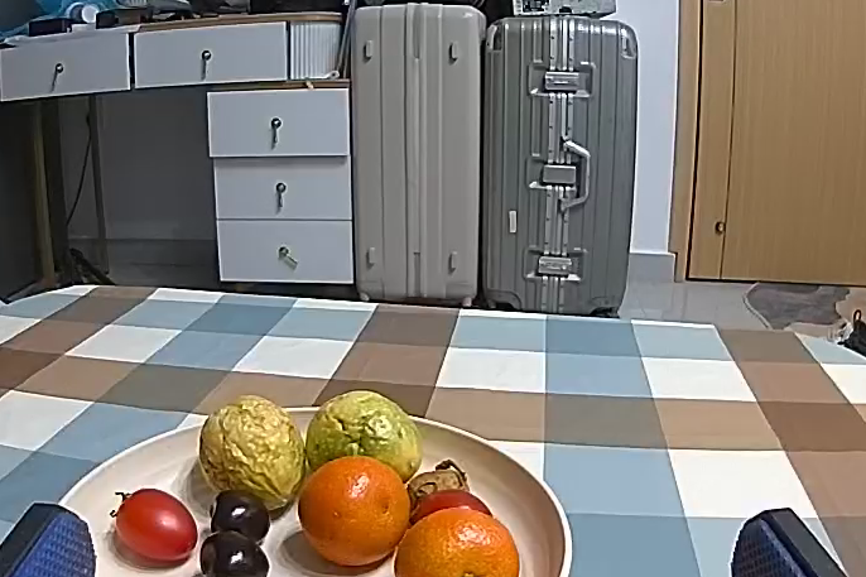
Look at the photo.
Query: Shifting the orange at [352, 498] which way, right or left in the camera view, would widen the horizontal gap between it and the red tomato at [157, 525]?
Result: right
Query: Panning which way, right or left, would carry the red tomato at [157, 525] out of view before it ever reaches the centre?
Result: right
